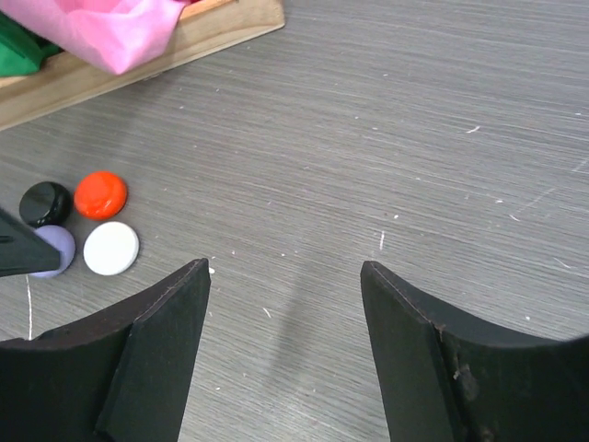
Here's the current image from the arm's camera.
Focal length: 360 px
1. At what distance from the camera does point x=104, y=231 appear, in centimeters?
32.7cm
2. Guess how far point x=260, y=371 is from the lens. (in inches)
11.2in
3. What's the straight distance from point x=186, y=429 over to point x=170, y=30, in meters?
0.359m
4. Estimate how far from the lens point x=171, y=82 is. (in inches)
15.7in
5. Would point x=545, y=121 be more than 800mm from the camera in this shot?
no
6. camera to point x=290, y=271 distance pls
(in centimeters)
30.9cm
